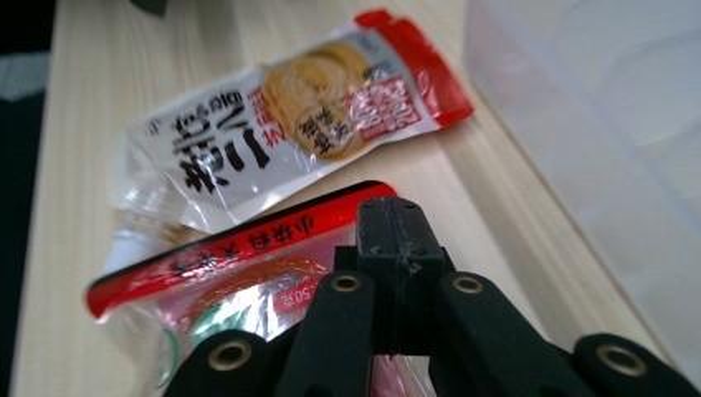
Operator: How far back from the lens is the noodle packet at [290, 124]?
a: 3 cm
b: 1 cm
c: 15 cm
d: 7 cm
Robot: c
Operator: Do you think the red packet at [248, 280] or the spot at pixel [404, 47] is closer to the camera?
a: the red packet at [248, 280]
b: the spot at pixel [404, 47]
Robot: a
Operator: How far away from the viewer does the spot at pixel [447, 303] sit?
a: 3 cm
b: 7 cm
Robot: b
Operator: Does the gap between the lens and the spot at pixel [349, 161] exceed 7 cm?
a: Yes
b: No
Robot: a
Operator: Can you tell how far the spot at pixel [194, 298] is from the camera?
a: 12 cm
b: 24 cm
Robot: a
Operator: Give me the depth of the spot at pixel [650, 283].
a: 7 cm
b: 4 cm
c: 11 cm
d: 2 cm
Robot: c
